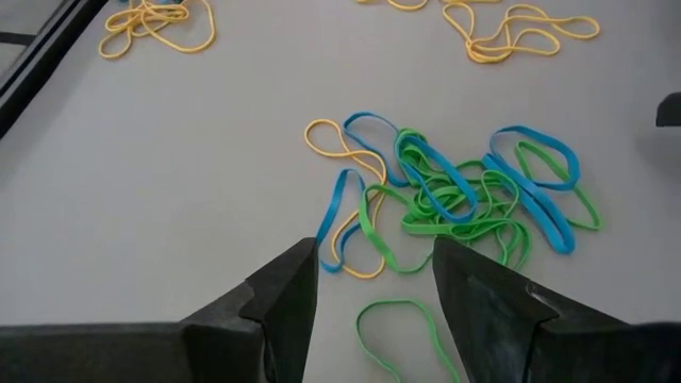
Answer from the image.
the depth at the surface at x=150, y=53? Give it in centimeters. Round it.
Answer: 33 centimeters
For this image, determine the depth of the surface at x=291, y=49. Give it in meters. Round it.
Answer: 0.32 meters
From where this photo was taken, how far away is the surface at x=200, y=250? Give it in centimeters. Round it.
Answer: 23 centimeters
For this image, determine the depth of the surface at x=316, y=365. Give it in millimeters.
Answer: 199 millimeters
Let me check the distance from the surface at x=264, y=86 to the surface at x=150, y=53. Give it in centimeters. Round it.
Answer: 12 centimeters
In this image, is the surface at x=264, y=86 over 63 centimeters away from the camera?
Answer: No
